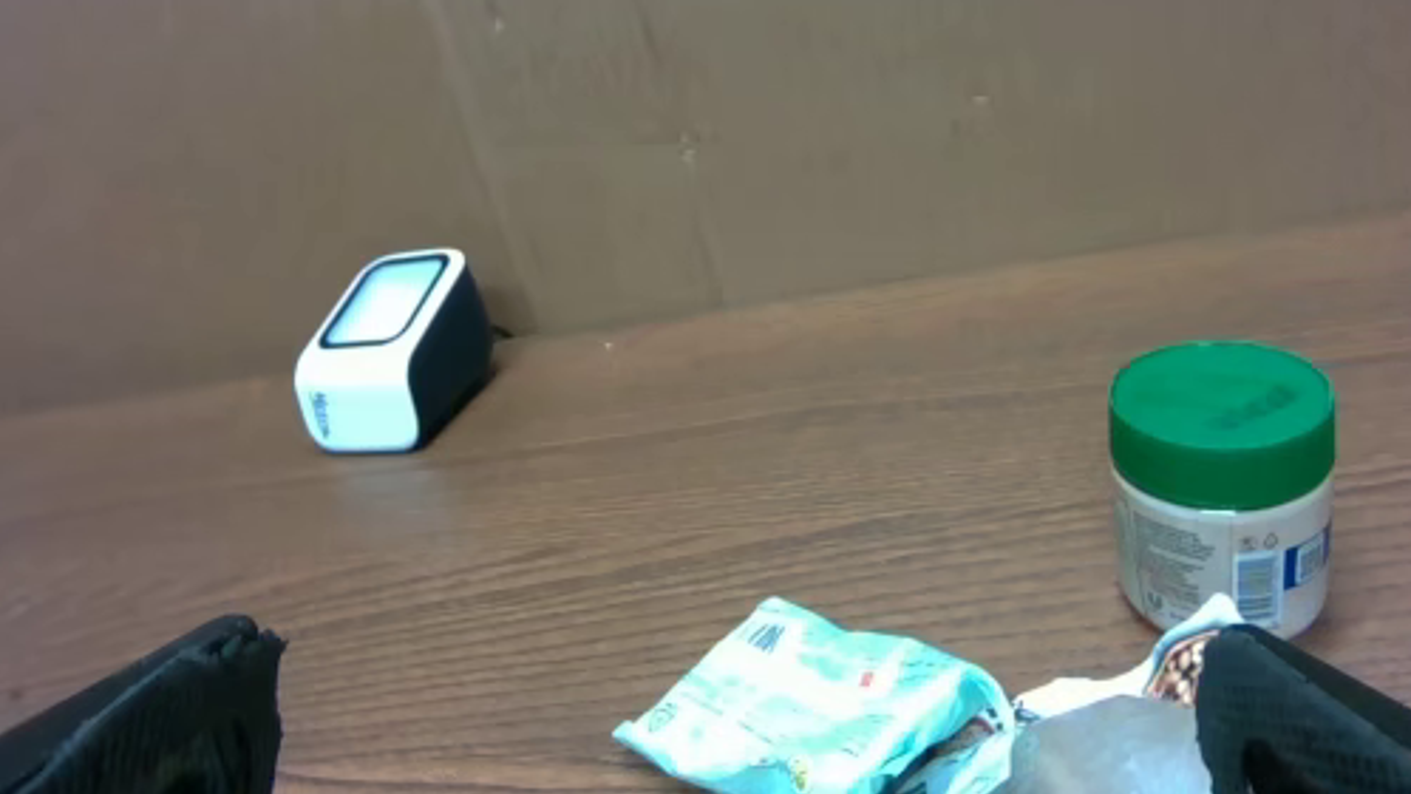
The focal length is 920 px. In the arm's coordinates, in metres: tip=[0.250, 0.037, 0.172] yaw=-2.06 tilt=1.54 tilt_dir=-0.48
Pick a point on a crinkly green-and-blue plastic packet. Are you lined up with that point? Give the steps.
Crinkly green-and-blue plastic packet: pixel (814, 707)
Spot straight below the gripper: below the picture
Gap right in the picture ≈ -0.019 m
Gap up in the picture ≈ 0.133 m
Picture right, in the arm's axes = (cos(yaw), sin(yaw)) = (cos(-2.06), sin(-2.06)) = (-0.470, -0.883)
Picture up, in the arm's axes = (-sin(yaw), cos(yaw)) = (0.883, -0.470)
Move = gap right * picture right + gap up * picture up = -0.019 * (-0.470, -0.883) + 0.133 * (0.883, -0.470) = (0.126, -0.046) m
Goal = tip + move = (0.250, 0.037) + (0.126, -0.046) = (0.376, -0.009) m
Length of the move = sqrt(0.126^2 + (-0.046)^2) = 0.134 m
Lined up (within 0.02 m)? 0.134 >= 0.02, so no
